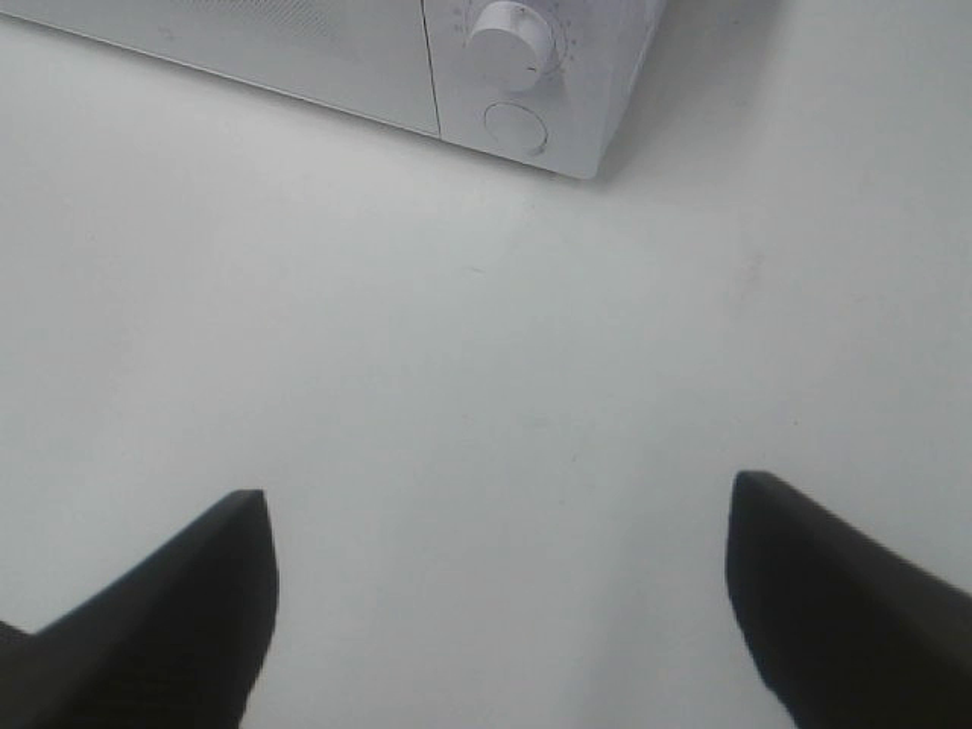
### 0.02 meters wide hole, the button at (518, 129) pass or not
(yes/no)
no

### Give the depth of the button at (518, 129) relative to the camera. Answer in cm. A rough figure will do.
roughly 39 centimeters

